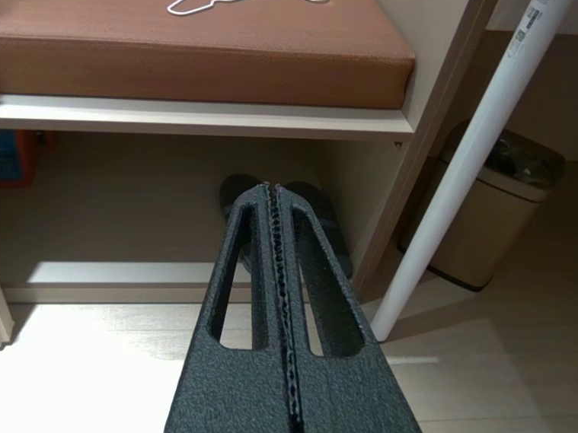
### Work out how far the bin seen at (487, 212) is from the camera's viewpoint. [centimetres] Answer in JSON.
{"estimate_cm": 101.3}

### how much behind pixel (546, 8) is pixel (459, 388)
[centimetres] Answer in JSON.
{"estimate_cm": 39.0}

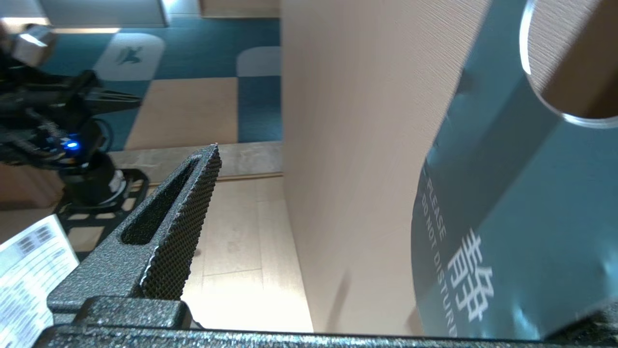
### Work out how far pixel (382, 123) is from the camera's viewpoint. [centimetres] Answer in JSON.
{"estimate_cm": 31.3}

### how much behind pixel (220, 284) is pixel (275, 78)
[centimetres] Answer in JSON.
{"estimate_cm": 92.4}

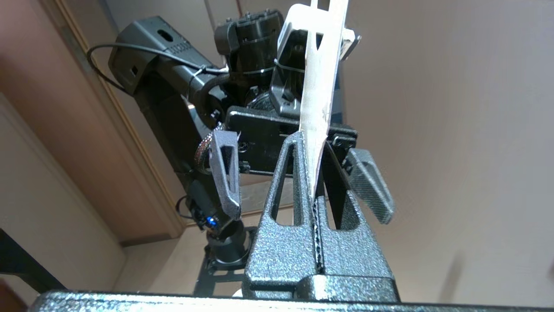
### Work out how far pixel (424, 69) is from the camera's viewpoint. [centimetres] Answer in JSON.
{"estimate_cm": 51.3}

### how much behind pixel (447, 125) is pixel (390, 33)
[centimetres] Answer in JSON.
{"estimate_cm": 12.3}

